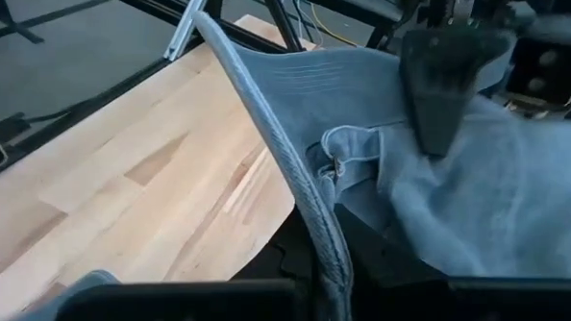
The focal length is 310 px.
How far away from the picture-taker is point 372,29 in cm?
93.7

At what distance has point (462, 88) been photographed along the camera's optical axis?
0.168 meters

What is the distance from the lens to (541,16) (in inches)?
7.60

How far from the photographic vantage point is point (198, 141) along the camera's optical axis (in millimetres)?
460

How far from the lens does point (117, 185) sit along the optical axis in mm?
380

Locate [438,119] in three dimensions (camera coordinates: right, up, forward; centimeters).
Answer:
(7.9, 2.1, 15.8)

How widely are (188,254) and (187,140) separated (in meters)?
0.176

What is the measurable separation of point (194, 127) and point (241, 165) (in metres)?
0.099

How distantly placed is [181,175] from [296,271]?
379 mm

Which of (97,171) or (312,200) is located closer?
(312,200)

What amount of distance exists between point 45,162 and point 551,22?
1.627ft

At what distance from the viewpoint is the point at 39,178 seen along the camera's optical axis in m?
0.360

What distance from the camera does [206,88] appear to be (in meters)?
0.549

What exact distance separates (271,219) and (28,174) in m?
0.286

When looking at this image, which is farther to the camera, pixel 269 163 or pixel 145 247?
pixel 269 163

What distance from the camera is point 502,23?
7.60 inches

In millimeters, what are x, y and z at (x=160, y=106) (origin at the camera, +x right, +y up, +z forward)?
(-196, 85, 491)

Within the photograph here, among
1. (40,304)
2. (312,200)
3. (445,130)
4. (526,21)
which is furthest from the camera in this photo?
(40,304)

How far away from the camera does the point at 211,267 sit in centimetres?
34.1

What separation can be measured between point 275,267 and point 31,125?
45.3 cm

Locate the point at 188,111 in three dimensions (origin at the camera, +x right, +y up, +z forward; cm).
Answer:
(-15.3, 7.7, 49.8)

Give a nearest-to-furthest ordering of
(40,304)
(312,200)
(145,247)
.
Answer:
(312,200) → (40,304) → (145,247)

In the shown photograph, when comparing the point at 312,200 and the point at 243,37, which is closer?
the point at 312,200
